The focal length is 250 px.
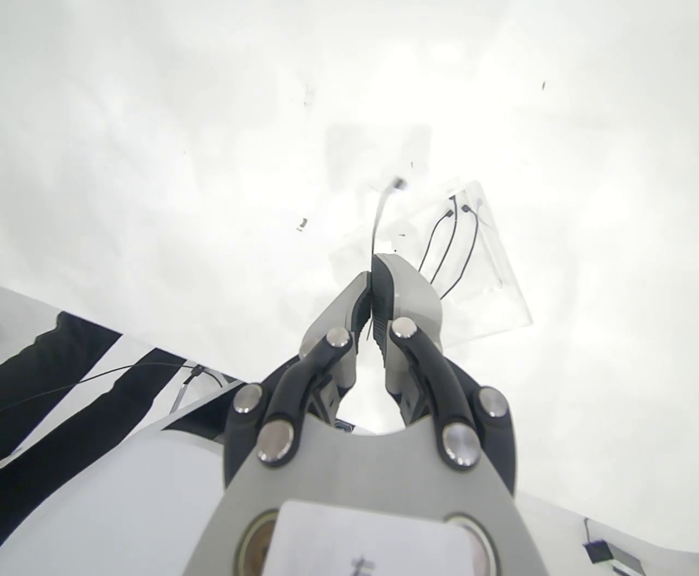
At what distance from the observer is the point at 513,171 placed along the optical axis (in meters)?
0.148

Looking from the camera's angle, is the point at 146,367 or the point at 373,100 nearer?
the point at 373,100

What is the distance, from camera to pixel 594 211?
149mm

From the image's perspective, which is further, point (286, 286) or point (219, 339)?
point (219, 339)

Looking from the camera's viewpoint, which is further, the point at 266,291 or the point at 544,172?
the point at 266,291

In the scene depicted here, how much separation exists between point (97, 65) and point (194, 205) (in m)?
0.103

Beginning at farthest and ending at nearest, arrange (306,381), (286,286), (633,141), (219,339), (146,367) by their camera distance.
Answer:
(146,367), (219,339), (286,286), (633,141), (306,381)

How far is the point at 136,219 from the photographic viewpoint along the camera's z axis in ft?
0.681

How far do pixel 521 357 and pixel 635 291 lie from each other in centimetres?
8.6

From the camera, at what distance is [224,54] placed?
0.149 meters

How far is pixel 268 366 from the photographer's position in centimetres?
25.5

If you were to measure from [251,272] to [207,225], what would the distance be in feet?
0.167

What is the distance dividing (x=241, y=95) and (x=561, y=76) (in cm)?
18.6

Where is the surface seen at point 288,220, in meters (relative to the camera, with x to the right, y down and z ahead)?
(-0.063, -0.038, 0.186)

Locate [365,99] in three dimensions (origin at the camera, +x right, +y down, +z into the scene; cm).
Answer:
(-0.3, -10.3, 14.6)

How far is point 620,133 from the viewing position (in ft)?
0.435

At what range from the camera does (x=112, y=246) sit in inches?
8.82

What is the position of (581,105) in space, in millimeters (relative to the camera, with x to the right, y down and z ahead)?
(113, -88, 131)

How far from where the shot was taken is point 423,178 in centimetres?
15.8

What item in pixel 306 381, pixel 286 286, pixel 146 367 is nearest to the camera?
pixel 306 381

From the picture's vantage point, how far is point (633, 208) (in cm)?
14.5

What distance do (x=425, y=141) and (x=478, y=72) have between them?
41 mm

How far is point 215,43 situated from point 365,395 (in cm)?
29.6
